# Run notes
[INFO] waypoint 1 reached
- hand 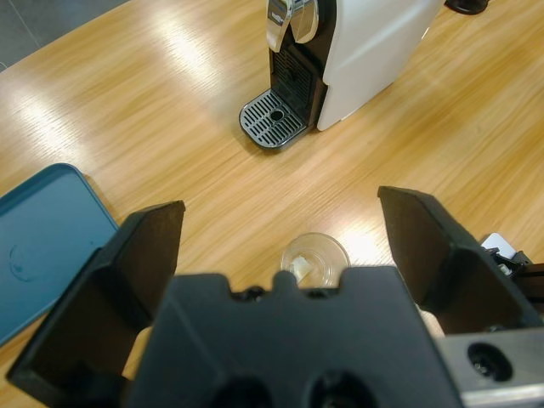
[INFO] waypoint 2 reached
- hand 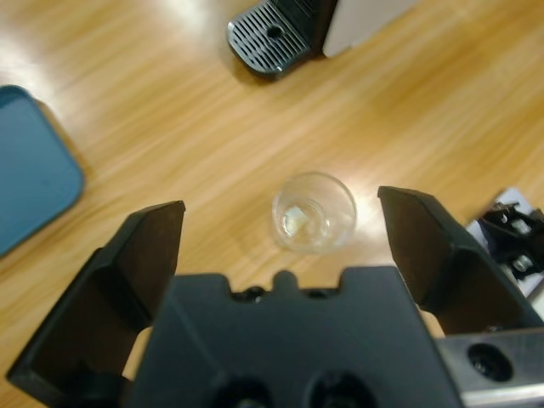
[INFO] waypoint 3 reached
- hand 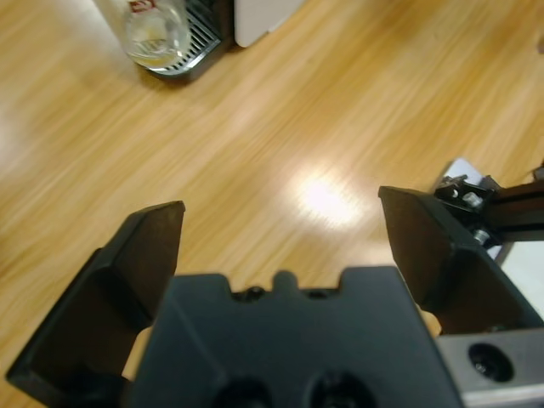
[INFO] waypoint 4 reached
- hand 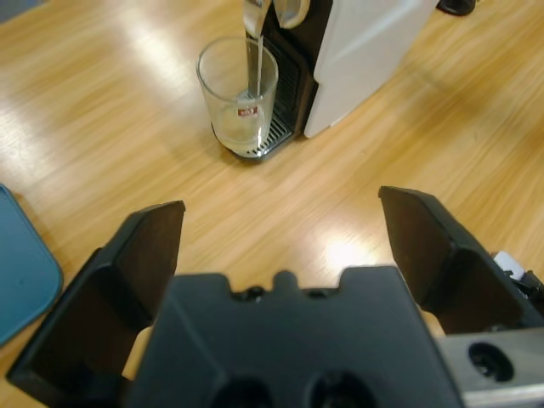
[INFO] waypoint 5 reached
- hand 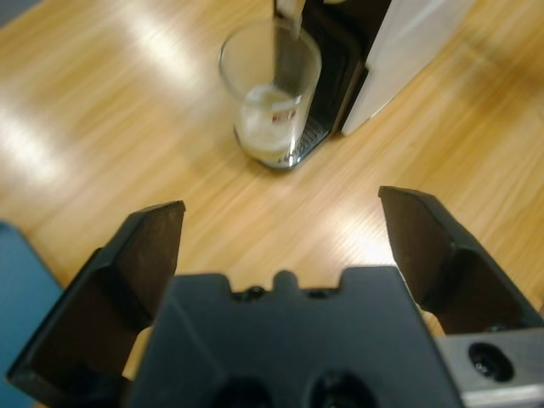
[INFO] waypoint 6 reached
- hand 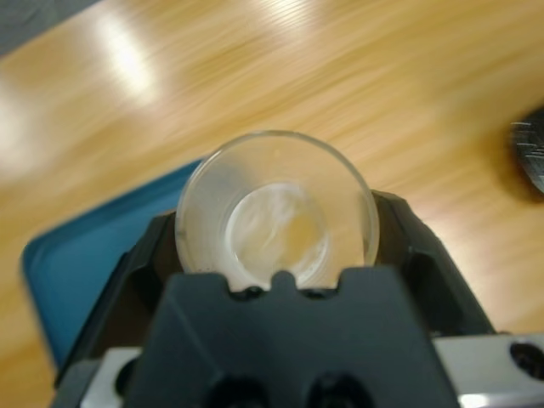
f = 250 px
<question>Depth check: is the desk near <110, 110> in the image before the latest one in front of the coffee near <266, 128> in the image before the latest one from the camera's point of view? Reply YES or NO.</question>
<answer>NO</answer>
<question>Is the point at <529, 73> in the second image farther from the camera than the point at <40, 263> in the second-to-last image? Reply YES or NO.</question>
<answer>YES</answer>
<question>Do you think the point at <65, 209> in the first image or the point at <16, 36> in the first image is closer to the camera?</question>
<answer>The point at <65, 209> in the first image</answer>
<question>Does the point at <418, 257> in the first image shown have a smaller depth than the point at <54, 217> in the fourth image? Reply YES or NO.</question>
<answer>YES</answer>
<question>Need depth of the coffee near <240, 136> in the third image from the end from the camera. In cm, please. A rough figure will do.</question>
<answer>27 cm</answer>
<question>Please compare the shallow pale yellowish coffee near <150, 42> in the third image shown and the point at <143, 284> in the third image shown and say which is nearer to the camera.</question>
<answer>The point at <143, 284> in the third image shown</answer>
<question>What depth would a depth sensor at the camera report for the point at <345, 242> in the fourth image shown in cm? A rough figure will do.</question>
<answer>31 cm</answer>
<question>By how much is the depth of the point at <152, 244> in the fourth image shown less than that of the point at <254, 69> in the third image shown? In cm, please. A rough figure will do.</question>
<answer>19 cm</answer>
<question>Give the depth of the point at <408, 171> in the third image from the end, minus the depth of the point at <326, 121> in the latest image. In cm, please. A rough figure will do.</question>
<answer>11 cm</answer>
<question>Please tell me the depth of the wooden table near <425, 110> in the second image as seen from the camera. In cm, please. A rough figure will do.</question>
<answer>33 cm</answer>
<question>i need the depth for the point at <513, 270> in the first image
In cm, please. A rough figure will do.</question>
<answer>31 cm</answer>
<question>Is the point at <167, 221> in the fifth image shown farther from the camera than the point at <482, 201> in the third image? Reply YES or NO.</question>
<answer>NO</answer>
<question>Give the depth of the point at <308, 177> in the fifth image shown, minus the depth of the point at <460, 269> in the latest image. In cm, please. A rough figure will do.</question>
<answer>6 cm</answer>
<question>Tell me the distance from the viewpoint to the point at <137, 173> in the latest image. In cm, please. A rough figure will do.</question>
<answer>25 cm</answer>
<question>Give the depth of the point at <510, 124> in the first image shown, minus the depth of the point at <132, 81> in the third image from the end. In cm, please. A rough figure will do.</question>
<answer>8 cm</answer>
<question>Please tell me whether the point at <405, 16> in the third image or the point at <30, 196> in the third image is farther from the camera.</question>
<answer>The point at <405, 16> in the third image</answer>
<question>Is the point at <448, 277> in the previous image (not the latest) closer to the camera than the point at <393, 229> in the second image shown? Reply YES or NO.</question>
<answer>YES</answer>
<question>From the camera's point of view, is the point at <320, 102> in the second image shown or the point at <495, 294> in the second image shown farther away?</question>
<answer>The point at <320, 102> in the second image shown</answer>
